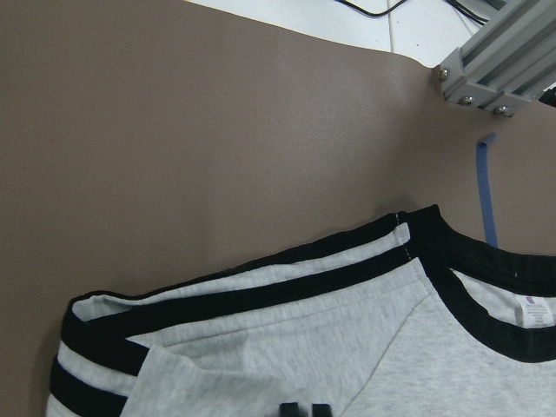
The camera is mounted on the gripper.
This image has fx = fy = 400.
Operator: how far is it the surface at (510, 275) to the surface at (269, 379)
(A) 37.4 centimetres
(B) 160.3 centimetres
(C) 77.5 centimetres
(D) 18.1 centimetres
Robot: (D) 18.1 centimetres
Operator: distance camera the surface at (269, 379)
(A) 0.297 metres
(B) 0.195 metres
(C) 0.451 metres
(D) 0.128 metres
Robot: (B) 0.195 metres
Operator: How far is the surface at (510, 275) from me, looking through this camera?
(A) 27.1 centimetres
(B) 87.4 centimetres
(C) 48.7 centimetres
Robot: (A) 27.1 centimetres
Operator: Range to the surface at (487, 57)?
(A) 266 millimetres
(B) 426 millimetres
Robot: (A) 266 millimetres
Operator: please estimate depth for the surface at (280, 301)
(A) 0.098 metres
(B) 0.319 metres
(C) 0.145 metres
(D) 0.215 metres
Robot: (D) 0.215 metres
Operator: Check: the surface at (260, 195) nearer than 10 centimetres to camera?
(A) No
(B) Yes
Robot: (A) No
